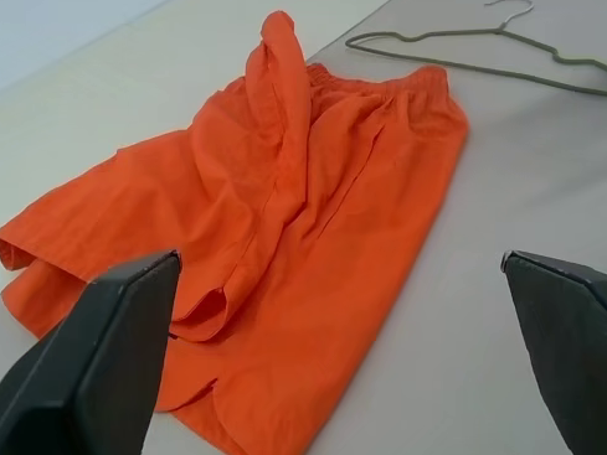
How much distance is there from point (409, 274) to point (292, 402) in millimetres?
114

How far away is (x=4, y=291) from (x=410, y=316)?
28.0 cm

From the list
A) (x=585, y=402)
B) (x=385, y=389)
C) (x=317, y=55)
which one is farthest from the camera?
(x=317, y=55)

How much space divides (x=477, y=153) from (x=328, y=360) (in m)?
0.216

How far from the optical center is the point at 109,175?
399 mm

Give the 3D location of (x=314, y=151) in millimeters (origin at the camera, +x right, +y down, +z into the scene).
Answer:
(9, -61, 398)

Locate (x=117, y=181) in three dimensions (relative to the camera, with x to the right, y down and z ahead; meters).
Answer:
(-0.148, -0.037, 0.389)

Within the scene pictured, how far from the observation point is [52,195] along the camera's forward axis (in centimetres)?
38.3

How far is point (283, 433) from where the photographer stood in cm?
23.6

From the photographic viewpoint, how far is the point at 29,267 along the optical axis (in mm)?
348

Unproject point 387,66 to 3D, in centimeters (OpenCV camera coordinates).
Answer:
(8.8, -17.0, 51.9)

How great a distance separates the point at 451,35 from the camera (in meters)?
0.536

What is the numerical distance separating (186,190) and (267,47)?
17.2 cm

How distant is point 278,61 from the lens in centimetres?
44.4

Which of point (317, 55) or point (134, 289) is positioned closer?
point (134, 289)

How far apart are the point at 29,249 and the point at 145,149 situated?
0.422ft

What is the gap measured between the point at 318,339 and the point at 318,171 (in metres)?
0.151

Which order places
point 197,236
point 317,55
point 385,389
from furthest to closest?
1. point 317,55
2. point 197,236
3. point 385,389

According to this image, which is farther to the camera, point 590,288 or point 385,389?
point 385,389

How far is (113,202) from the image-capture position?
1.210ft

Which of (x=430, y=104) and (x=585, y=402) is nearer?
(x=585, y=402)

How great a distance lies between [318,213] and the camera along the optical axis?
35.6cm

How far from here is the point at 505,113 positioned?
0.414m
